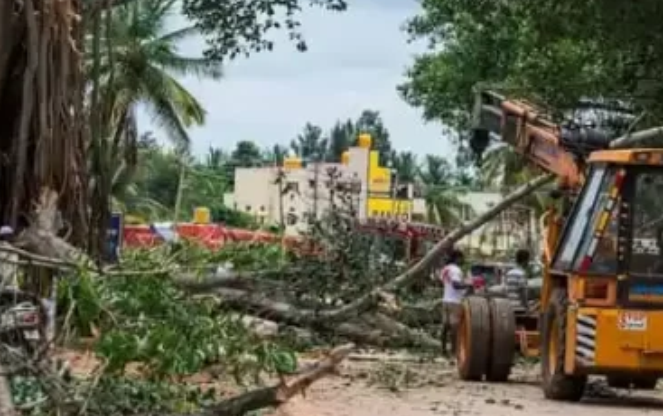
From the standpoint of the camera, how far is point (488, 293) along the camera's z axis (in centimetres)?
2168

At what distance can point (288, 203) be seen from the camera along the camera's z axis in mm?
34915

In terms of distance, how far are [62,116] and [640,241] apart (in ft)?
20.7

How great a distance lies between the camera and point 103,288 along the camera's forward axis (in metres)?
8.67

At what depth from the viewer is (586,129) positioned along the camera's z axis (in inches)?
874

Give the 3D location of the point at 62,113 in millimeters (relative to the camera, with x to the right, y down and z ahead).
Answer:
(-2868, -1007, 18584)

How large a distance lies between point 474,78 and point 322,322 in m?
25.2

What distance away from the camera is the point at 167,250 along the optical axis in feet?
36.6

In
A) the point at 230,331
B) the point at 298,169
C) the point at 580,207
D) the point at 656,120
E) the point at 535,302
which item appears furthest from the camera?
the point at 298,169

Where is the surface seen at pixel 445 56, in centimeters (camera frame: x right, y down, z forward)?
(287, -379, 4328)

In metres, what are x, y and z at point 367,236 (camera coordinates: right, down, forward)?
(0.45, 0.35, 21.50)

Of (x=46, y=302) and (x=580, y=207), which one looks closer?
(x=46, y=302)

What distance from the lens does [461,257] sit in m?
24.9

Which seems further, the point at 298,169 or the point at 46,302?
the point at 298,169

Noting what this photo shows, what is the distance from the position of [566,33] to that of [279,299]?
52.6ft

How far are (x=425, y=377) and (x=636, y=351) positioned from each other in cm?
379

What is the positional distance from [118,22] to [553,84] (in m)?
12.7

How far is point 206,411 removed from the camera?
24.3 feet

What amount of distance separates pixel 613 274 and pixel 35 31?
260 inches

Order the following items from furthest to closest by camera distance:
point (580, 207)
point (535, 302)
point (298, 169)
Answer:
point (298, 169) > point (535, 302) > point (580, 207)

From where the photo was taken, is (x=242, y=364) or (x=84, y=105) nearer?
(x=242, y=364)

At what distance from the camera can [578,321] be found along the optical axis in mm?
17684

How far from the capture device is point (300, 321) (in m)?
16.2
